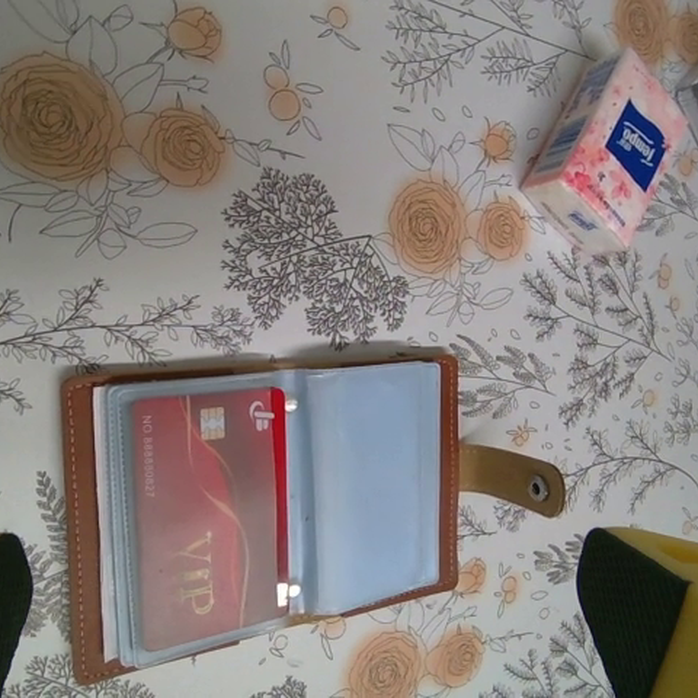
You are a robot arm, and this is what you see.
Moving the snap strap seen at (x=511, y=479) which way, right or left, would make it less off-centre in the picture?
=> left
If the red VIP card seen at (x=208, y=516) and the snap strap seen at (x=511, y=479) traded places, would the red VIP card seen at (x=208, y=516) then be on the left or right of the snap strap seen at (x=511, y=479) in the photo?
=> right
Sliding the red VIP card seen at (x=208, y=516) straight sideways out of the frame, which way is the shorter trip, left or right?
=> left
